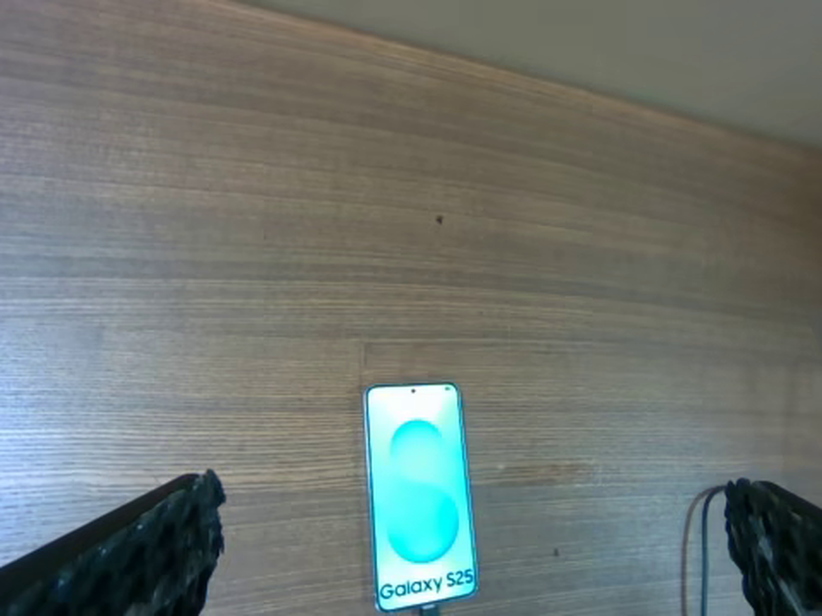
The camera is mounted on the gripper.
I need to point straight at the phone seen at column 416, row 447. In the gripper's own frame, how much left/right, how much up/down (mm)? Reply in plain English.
To line the gripper up with the phone seen at column 416, row 447 in its own frame, it should move 46 millimetres to the left and 184 millimetres down.
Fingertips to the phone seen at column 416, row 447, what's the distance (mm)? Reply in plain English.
Measured at the fingertips, my distance to the phone seen at column 416, row 447 is 301 millimetres.
